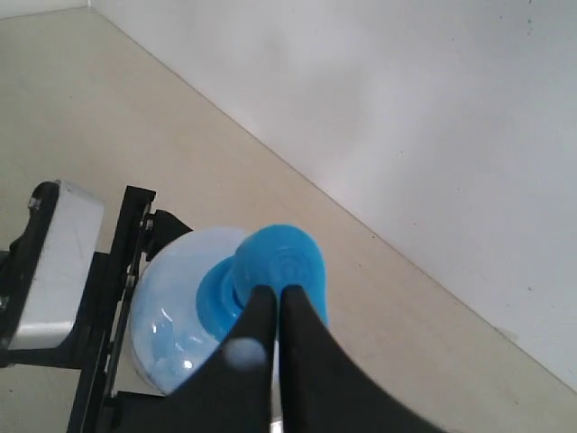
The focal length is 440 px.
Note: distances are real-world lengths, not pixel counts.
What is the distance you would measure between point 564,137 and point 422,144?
117mm

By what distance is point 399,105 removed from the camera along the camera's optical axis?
0.41 metres

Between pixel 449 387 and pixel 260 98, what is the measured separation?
377 millimetres

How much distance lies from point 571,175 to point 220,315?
29.5cm

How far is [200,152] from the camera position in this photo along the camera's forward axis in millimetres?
558

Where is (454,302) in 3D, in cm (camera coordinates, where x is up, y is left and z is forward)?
(-10.6, -17.1, 45.7)

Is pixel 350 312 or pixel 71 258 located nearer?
pixel 71 258

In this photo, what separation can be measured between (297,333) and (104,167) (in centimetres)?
47.4

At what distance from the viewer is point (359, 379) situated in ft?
0.24

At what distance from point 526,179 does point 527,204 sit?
0.073 ft

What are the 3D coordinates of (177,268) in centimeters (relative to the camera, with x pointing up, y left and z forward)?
(-3.3, 5.2, 21.1)

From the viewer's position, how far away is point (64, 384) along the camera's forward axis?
0.34m

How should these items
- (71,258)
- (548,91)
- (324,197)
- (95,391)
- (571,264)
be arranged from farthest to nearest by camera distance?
(324,197) > (571,264) > (548,91) > (95,391) > (71,258)

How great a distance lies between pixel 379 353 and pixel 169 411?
0.37m

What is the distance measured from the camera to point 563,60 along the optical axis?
1.002 ft

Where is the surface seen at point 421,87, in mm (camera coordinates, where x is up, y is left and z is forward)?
(98, -118, 391)

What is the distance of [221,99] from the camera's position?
61.8cm

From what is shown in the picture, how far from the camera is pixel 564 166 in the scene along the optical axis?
33.5 cm

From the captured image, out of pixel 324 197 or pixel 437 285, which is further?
pixel 324 197

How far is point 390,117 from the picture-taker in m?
0.43

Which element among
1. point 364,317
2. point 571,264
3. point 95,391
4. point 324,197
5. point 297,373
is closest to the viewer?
point 297,373

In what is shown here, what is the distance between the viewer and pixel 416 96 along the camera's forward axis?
0.40 metres
